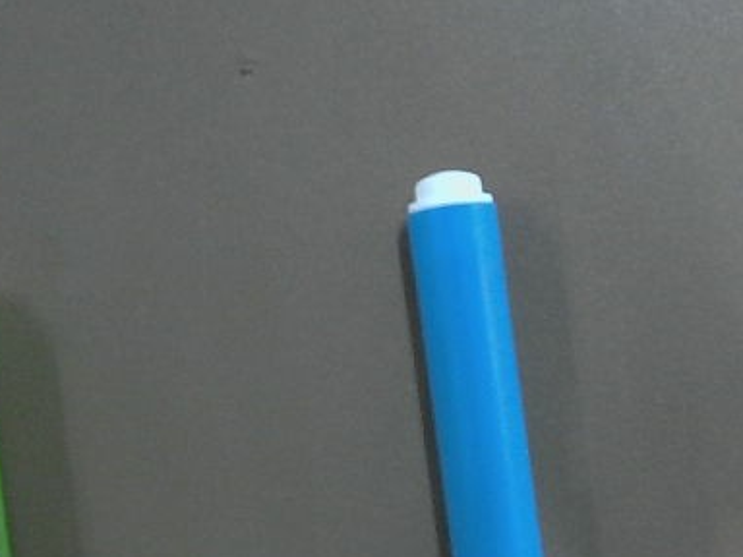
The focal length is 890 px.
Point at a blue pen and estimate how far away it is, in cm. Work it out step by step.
Position in the image: (455, 229)
Endpoints: (437, 448), (525, 436)
Size in the image = √((525 - 437)² + (448 - 436)²) = 89 px
True size ≈ 1.5 cm
Depth = focal length × true size / size in the image = 890 × 1.5 / 89 = 15.0 cm
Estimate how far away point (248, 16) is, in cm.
16.6
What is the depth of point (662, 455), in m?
0.162
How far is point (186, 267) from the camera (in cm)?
16.3
